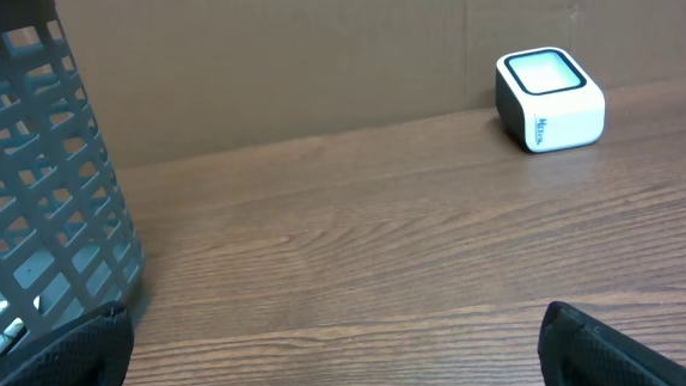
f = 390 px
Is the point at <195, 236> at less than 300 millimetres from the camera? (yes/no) No.
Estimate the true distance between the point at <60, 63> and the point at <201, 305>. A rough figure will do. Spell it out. Two hundred eighteen millimetres.
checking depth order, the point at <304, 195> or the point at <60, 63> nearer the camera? The point at <60, 63>.
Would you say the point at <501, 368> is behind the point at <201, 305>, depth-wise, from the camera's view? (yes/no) No.
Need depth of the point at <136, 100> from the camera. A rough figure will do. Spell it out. Six hundred fourteen millimetres.
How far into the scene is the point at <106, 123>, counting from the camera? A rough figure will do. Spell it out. Six hundred thirty-four millimetres.
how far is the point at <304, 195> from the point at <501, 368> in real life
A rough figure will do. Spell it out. Two hundred ninety millimetres.
